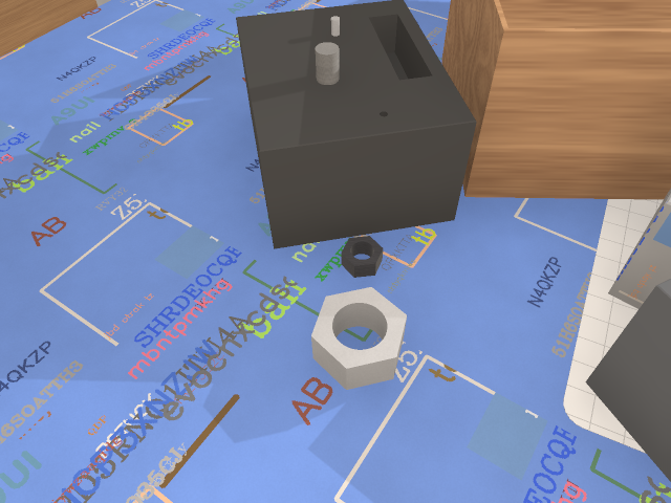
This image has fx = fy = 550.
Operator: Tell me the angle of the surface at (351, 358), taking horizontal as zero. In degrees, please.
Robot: 0
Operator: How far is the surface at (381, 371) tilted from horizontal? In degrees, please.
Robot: 90
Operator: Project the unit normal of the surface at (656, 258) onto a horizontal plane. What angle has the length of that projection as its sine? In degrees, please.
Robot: 90
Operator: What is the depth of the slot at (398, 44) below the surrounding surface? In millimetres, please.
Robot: 25
